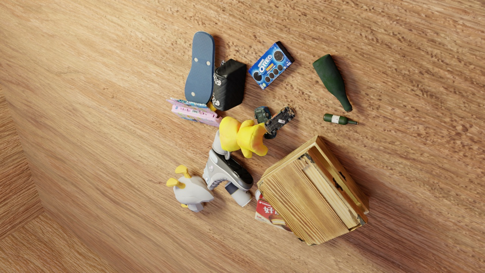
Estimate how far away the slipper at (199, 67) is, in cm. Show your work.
Edge pixels: (208, 33), (196, 102)
Physical span across the line of sight ≈ 24.9 cm
Span in the image = √((208 − 196)² + (102 − 33)²) = 70 px
Focal length ≈ 350 px
Distance from the camera = focal length × physical span / span in the image = 350 × 24.9 / 70 = 124.5 cm
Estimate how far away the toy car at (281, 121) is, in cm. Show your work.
Edge pixels: (266, 130), (293, 109)
Physical span across the line of sight ≈ 11.3 cm
Span in the image = √((293 − 266)² + (130 − 109)²) = 34 px
Distance from the camera = focal length × physical span / span in the image = 350 × 11.3 / 34 = 116.3 cm
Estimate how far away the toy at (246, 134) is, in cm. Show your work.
Edge pixels: (218, 132), (266, 132)
Physical span across the line of sight ≈ 16.4 cm
Span in the image = 266 − 218 = 48 px
Distance from the camera = focal length × physical span / span in the image = 350 × 16.4 / 48 = 119.6 cm
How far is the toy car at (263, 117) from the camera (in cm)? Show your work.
Edge pixels: (259, 106), (272, 139)
Physical span across the line of sight ≈ 11.9 cm
Span in the image = √((272 − 259)² + (139 − 106)²) = 35 px
Distance from the camera = focal length × physical span / span in the image = 350 × 11.9 / 35 = 119.0 cm
